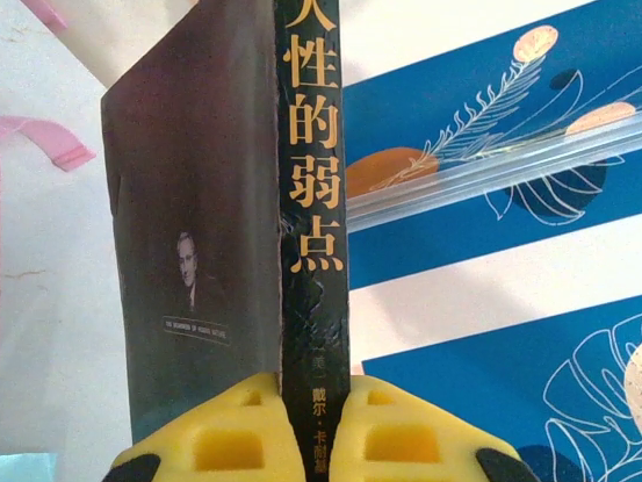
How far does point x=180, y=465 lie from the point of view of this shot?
61 millimetres

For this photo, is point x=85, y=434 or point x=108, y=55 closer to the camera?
point x=85, y=434

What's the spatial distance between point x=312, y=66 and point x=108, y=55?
408 millimetres

